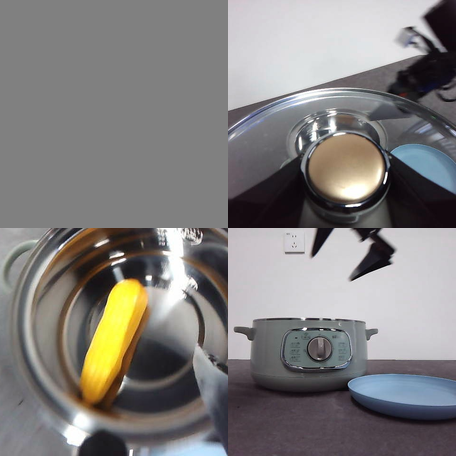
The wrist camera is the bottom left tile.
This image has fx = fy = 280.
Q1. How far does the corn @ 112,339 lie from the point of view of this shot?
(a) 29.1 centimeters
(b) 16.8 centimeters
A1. a

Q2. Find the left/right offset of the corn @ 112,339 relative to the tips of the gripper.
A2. Right by 1.6 centimeters.

